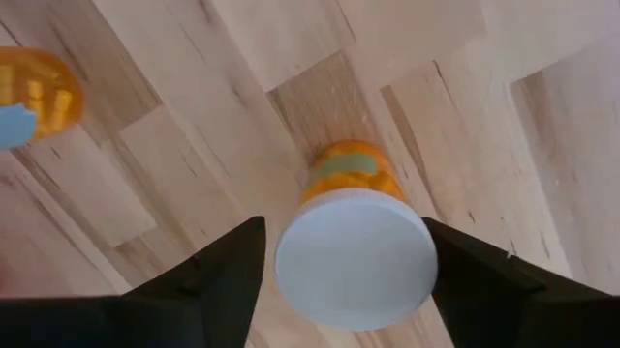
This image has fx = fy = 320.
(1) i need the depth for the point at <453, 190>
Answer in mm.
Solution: I'd say 144 mm.
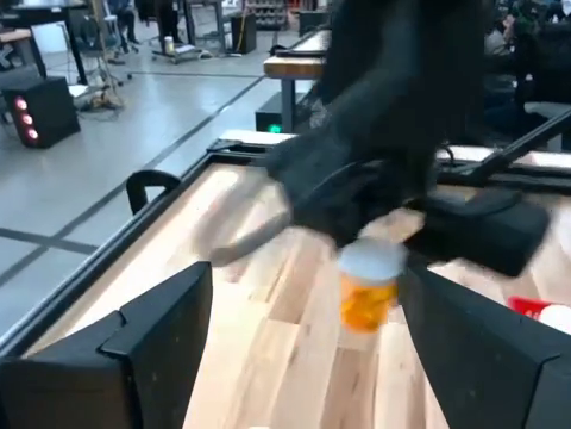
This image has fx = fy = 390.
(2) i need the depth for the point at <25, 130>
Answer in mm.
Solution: I'd say 3041 mm.
